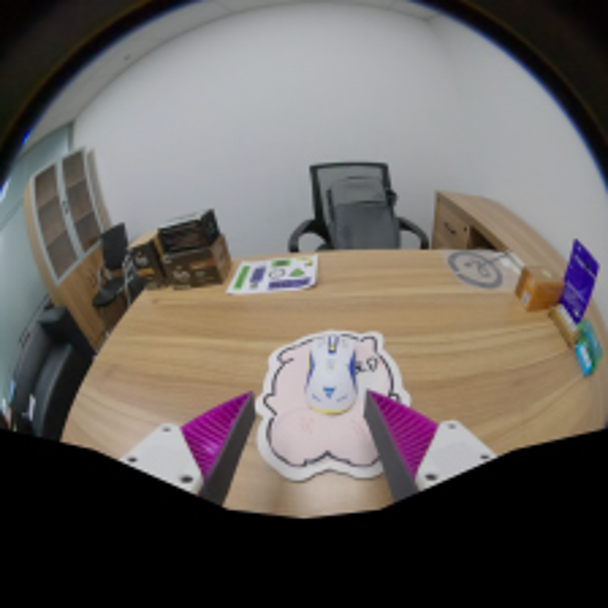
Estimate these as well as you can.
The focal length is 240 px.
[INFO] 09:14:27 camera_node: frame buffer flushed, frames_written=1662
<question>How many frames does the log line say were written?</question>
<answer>1662 frames</answer>
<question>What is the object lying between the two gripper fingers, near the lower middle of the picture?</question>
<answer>It is a white computer mouse on a pink mat.</answer>
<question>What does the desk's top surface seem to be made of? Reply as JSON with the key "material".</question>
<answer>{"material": "wood or wood laminate"}</answer>
<question>Quick one: depth of pixel (278, 234), in centimetres? Reply in plain English.</question>
<answer>The estimated depth of pixel (278, 234) from the camera is 169.2 centimetres.</answer>
<question>Range to pixel (354, 373), in centimetres? Reply in plain English.</question>
<answer>In this image, the depth of pixel (354, 373) is roughly 28.9 centimetres.</answer>
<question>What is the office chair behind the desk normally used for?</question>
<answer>Sitting on</answer>
